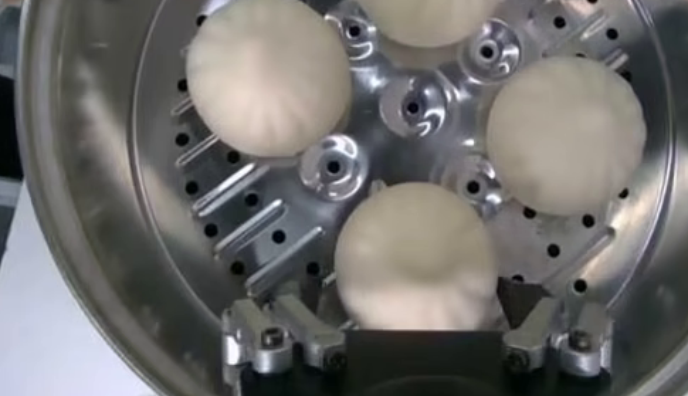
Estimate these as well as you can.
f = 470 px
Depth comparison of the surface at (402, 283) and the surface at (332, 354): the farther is the surface at (402, 283).
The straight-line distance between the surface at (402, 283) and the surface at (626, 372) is four inches.
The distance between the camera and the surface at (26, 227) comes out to fifteen inches.
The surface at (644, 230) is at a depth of nine inches.
